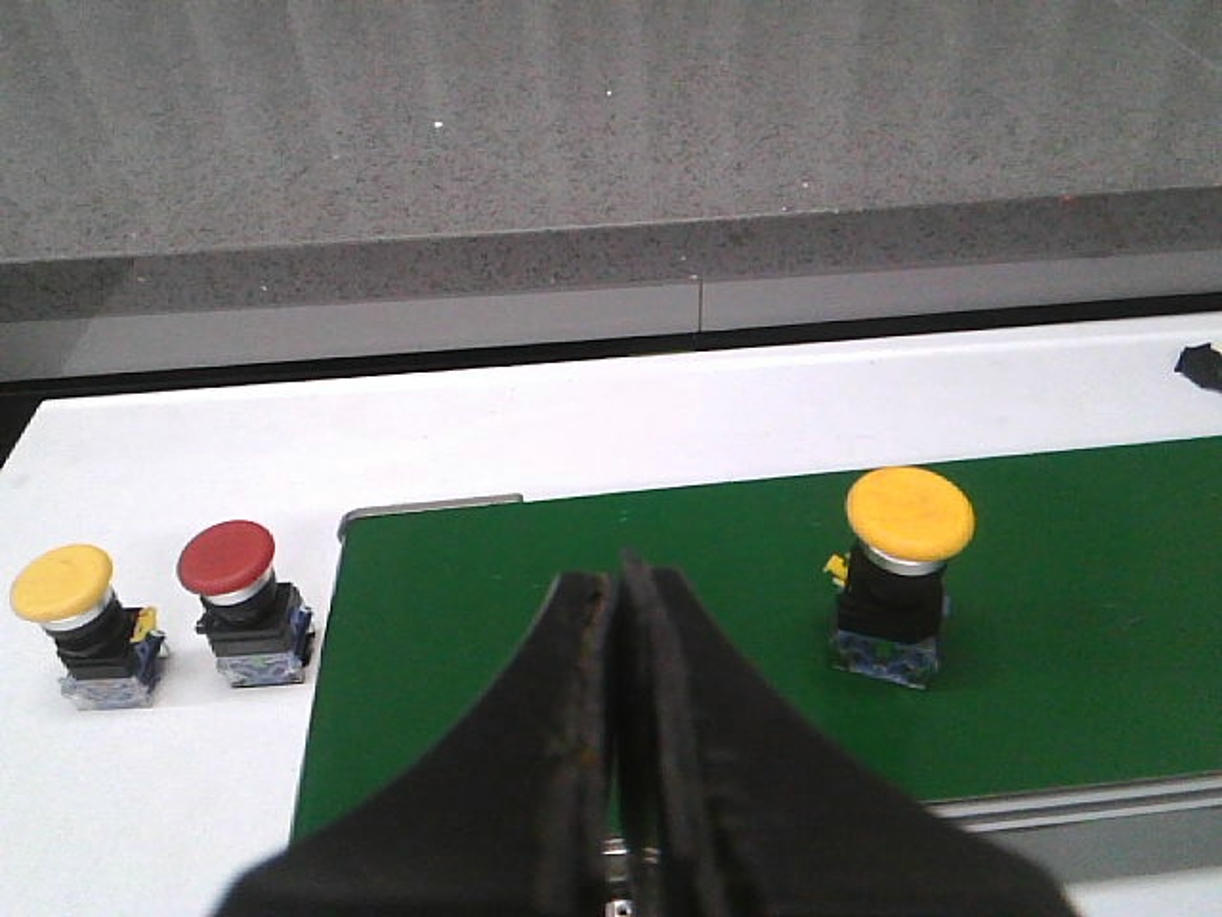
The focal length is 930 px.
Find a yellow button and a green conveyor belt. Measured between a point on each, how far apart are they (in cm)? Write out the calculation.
Yellow button: pixel (909, 514), depth ≈ 29.9 cm
Green conveyor belt: pixel (1079, 679), depth ≈ 32.8 cm
Gap across the image ≈ 9.0 cm
Depth gap = 32.8 - 29.9 = 2.9 cm
Distance = sqrt(gap across the image^2 + depth gap^2) = sqrt(9.0^2 + 2.9^2) = 9.5 cm
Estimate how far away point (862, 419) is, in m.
0.540
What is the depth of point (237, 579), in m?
0.378
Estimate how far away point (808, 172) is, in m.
0.566
